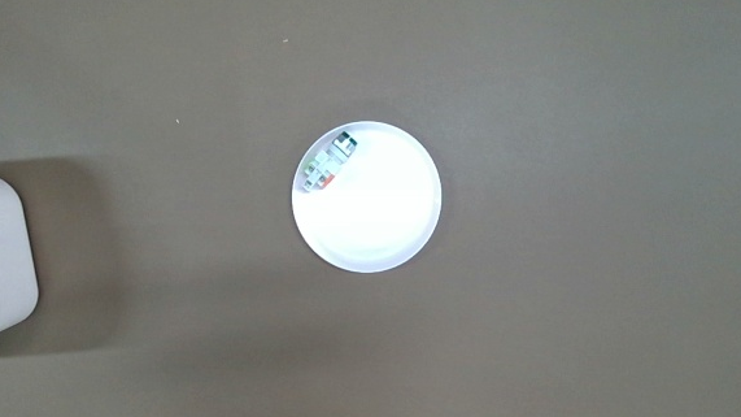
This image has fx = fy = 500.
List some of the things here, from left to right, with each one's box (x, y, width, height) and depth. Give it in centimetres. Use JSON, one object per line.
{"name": "white round plate", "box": [292, 122, 149, 151], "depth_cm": 63.1}
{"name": "small clear plastic connector", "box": [304, 131, 53, 60], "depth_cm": 59.8}

